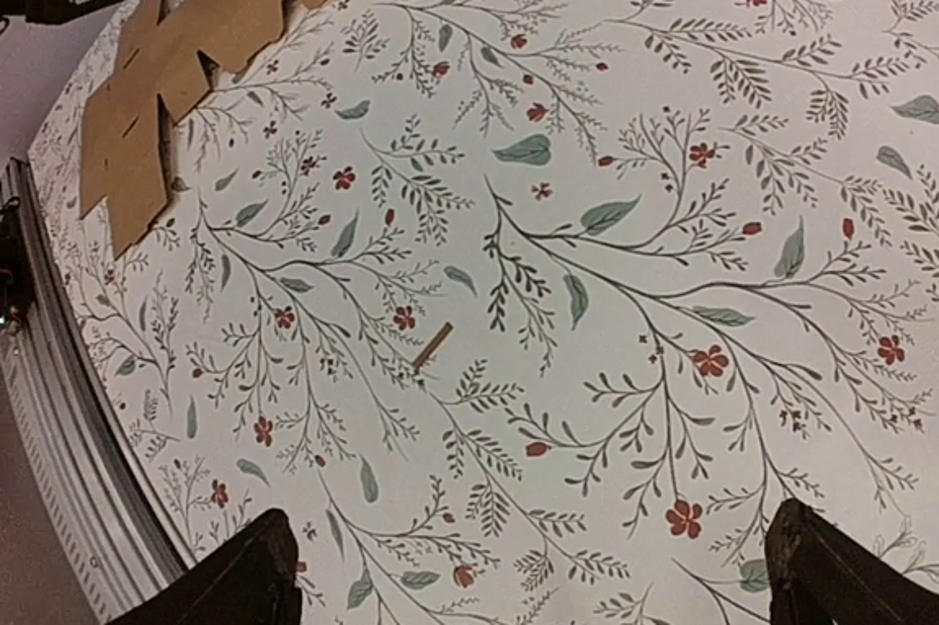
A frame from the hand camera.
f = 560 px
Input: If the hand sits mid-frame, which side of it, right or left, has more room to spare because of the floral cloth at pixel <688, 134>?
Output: left
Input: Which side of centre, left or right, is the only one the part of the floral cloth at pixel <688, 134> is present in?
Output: right
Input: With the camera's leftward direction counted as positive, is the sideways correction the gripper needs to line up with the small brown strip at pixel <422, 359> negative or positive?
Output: positive
